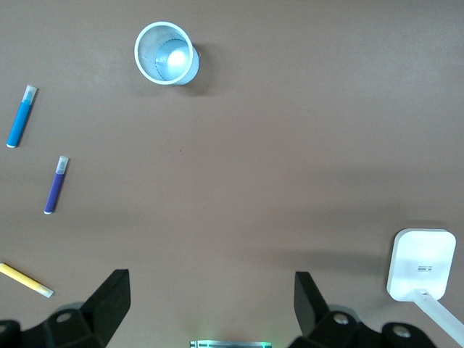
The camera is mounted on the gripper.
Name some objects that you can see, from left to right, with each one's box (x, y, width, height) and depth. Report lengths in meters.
1. yellow marker: [0, 263, 54, 35], 0.630 m
2. blue marker: [7, 85, 30, 63], 0.546 m
3. purple marker: [44, 156, 24, 59], 0.574 m
4. light blue cup: [134, 22, 65, 63], 0.509 m
5. white desk lamp: [387, 228, 77, 119], 0.582 m

